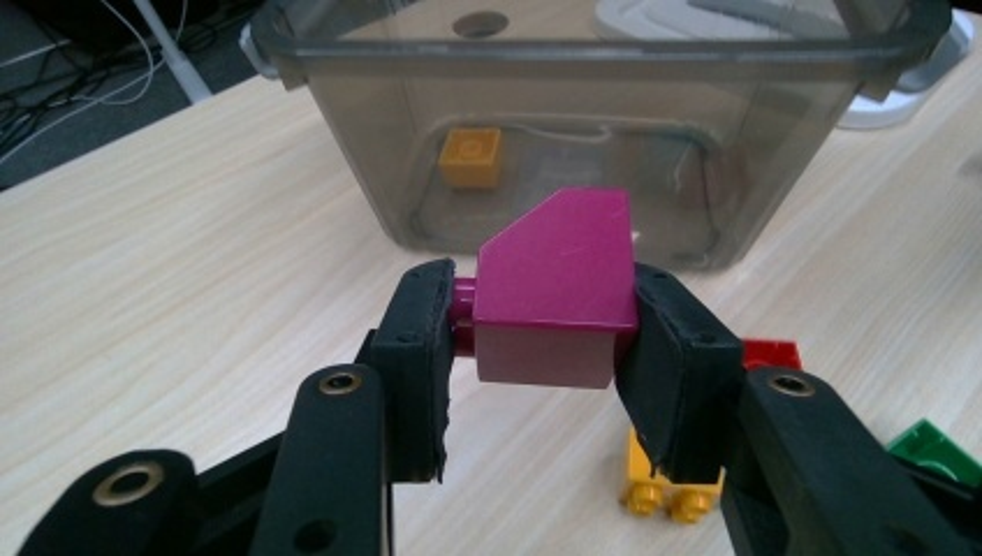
narrower than 4.9 cm, the magenta block at x=554, y=283?
1. No 2. Yes
Answer:
2. Yes
